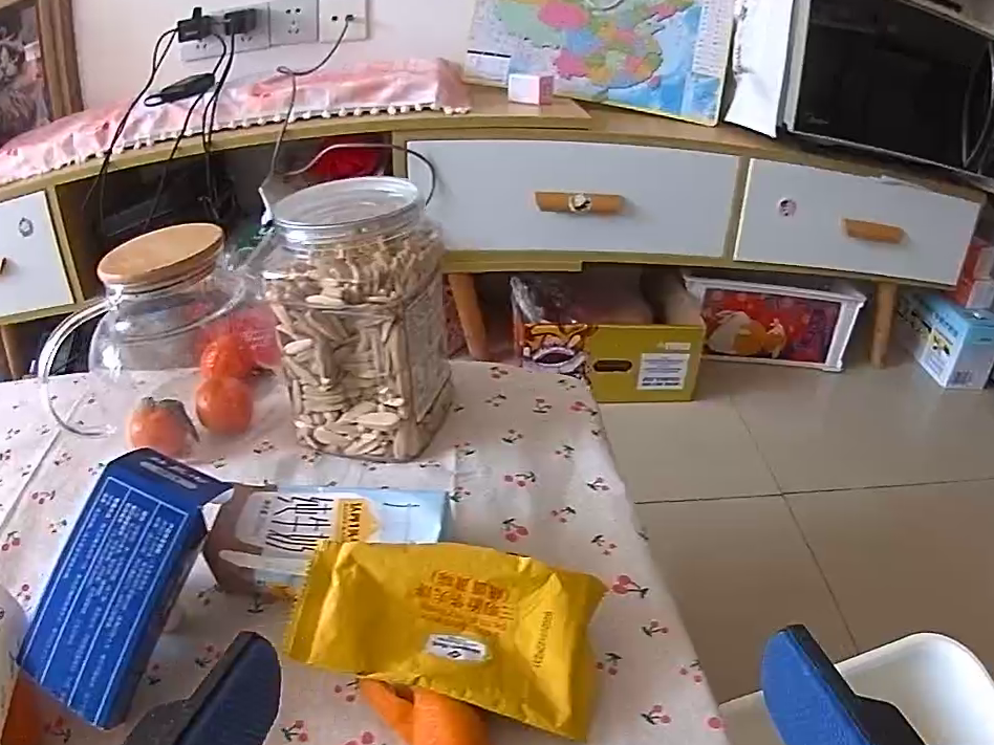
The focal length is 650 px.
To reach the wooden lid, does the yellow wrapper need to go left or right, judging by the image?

left

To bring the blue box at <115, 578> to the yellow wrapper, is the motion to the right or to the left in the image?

right

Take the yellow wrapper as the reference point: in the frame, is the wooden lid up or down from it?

up

